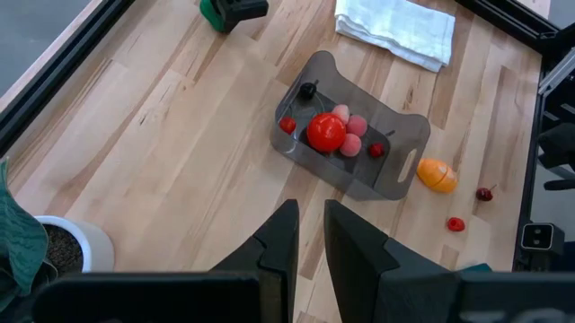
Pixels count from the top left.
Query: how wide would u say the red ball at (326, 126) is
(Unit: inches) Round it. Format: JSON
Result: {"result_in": 2}
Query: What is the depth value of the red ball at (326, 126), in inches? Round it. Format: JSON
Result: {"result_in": 16}
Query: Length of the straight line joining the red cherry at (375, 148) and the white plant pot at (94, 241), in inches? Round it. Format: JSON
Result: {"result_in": 15}
